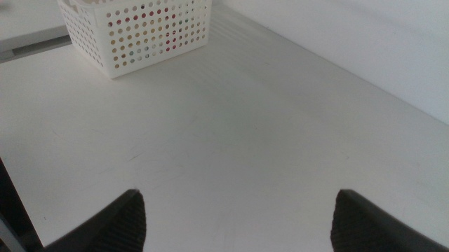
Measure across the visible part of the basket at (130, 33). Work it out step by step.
True size ≈ 27.4 cm
Edge pixels: (71, 39), (208, 39)
Apparent size = 208 − 71 = 137 px
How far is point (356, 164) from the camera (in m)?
0.475
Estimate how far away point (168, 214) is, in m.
0.397
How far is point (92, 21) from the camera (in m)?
0.501
